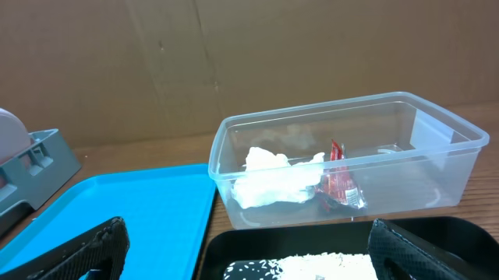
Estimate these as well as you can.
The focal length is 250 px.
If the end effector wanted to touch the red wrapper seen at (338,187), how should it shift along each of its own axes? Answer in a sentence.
In the end effector's own frame, reaching the red wrapper seen at (338,187) takes a move of 4.1in to the right, 4.0in down and 6.8in forward.

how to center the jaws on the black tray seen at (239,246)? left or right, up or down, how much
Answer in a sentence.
0.4in to the left and 6.3in down should do it.

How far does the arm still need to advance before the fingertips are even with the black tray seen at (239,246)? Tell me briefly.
About 5.5in.

